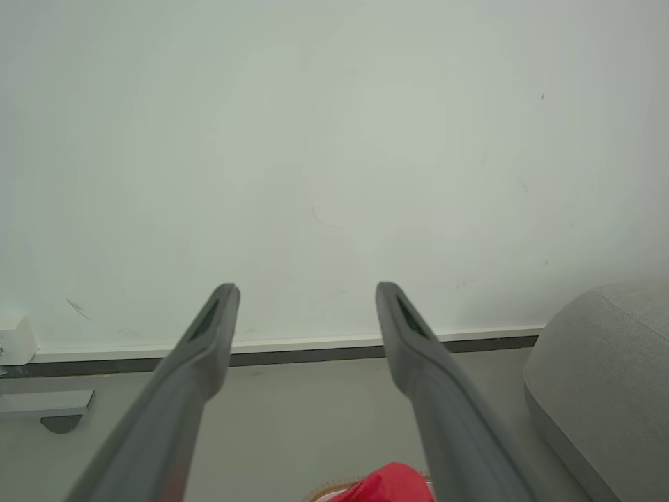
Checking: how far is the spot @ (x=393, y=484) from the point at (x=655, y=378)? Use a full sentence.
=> Going straight from the spot @ (x=393, y=484) to the point at (x=655, y=378) covers 14.9 inches.
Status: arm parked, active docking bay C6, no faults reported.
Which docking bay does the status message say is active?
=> The active docking bay is C6.
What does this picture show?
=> A two-fingered gripper points towards a plain white wall above a grey floor, with a grey upholstered item on the right and something bright red at the bottom edge.
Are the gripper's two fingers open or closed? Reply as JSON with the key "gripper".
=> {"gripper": "open"}
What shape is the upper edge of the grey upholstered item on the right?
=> Its upper edge is rounded, curving down towards the floor.
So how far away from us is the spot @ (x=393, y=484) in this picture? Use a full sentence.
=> The distance from the camera to the spot @ (x=393, y=484) is 16.0 inches.
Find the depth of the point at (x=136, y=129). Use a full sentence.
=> Along the camera's viewing axis, the point at (x=136, y=129) is 20.7 inches out.
